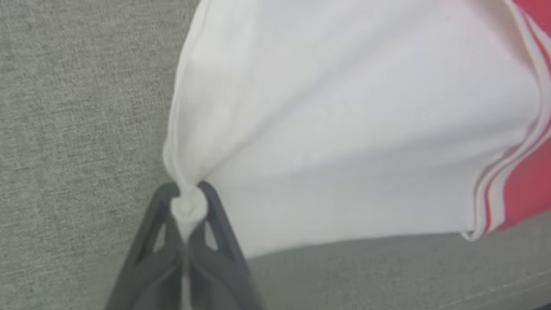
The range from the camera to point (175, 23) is 0.16 m.
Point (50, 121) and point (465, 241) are 0.18 m apart.
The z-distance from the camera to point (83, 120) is 0.15 m.
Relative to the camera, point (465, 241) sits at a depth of 0.20 m.
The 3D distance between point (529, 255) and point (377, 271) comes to 0.08 m.
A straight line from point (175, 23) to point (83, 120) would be 0.05 m long.
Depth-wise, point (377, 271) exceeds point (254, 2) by 0.04 m.
